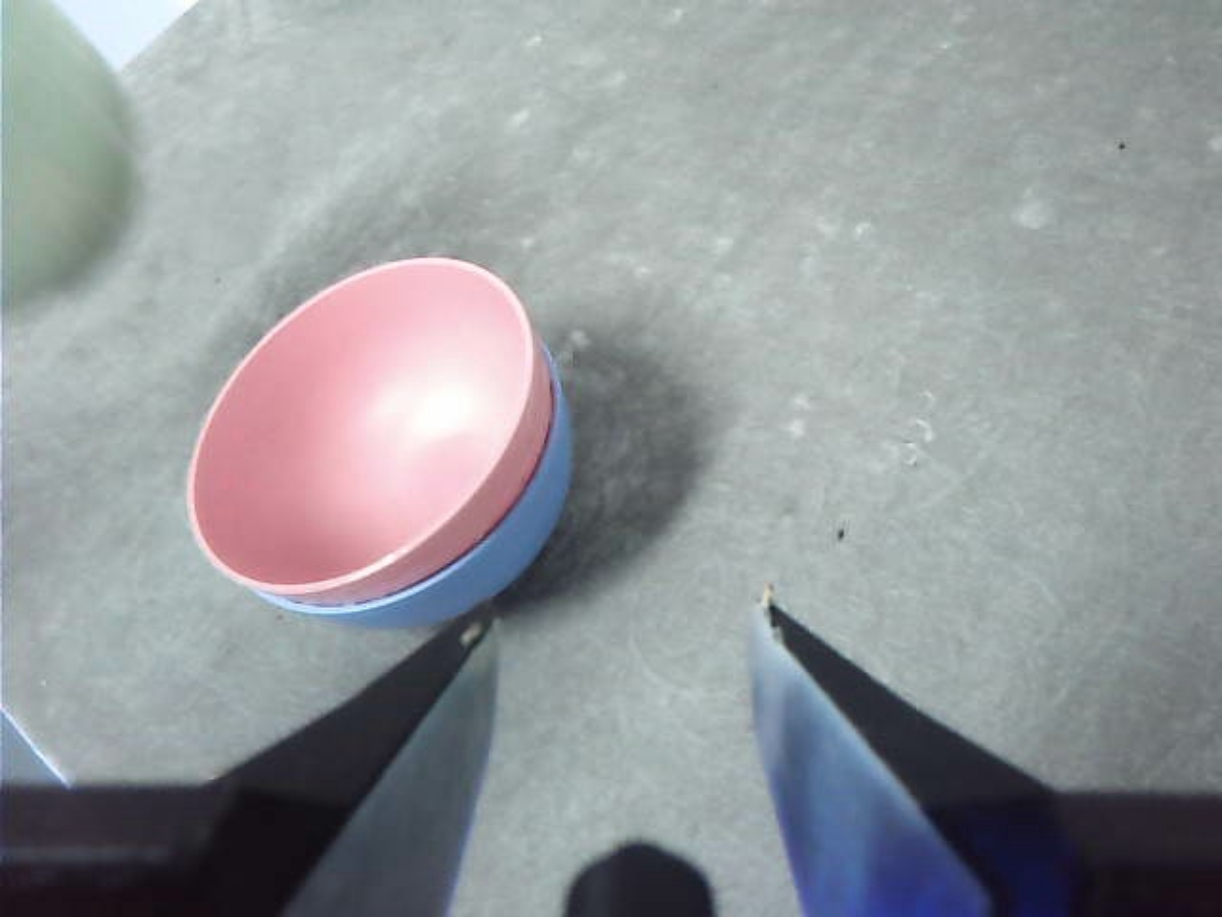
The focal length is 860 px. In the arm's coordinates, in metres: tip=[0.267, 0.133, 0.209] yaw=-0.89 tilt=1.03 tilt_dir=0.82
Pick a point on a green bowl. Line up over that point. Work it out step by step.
Green bowl: at (58, 155)
Where the gripper would land: (757, 879)
Offset right in the picture ≈ -0.239 m
Offset up in the picture ≈ 0.241 m
Picture right, in the arm's axes = (cos(yaw), sin(yaw)) = (cos(-0.89), sin(-0.89)) = (0.629, -0.777)
Picture up, in the arm's axes = (-sin(yaw), cos(yaw)) = (0.777, 0.629)
Move = offset right * picture right + offset up * picture up = -0.239 * (0.629, -0.777) + 0.241 * (0.777, 0.629) = (0.037, 0.337) m
Target = tip + move = (0.267, 0.133) + (0.037, 0.337) = (0.304, 0.470) m
Length of the move = sqrt(0.037^2 + 0.337^2) = 0.339 m
Already lined up (within 0.02 m)? 0.339 >= 0.02, so no
